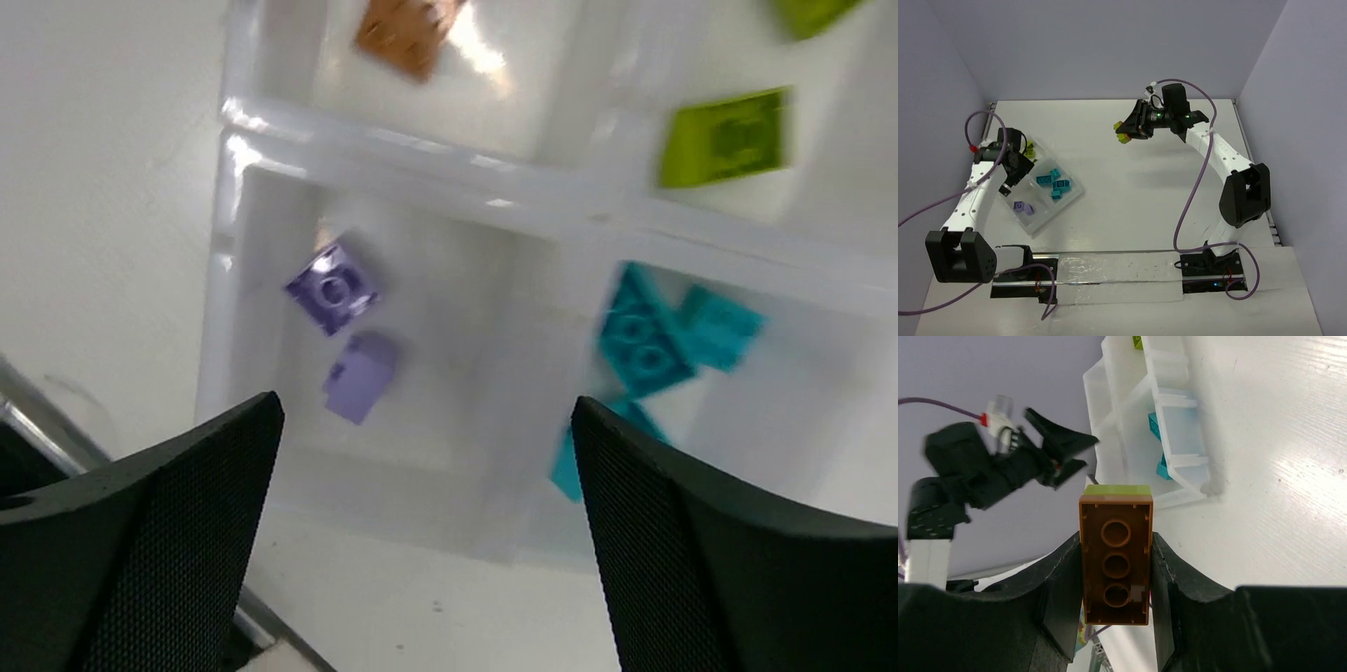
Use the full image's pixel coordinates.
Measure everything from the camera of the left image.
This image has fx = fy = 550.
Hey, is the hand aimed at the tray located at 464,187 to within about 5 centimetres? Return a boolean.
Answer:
true
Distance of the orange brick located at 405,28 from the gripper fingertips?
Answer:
15.5 centimetres
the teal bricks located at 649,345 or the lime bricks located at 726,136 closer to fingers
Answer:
the teal bricks
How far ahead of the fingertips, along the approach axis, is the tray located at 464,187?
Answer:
6.8 centimetres
